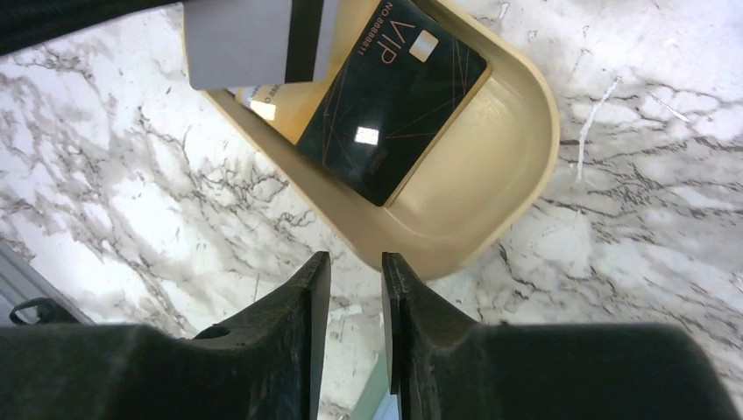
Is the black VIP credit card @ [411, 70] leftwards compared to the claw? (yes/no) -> No
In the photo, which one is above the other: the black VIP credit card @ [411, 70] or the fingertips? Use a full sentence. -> In the photo, the black VIP credit card @ [411, 70] is above the fingertips.
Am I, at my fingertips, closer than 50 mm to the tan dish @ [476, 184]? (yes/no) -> No
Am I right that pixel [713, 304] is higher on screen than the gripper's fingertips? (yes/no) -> No.
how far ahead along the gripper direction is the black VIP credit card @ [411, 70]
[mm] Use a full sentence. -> In the pointing direction, the distance still to close between the jaws and the black VIP credit card @ [411, 70] is 76 mm.
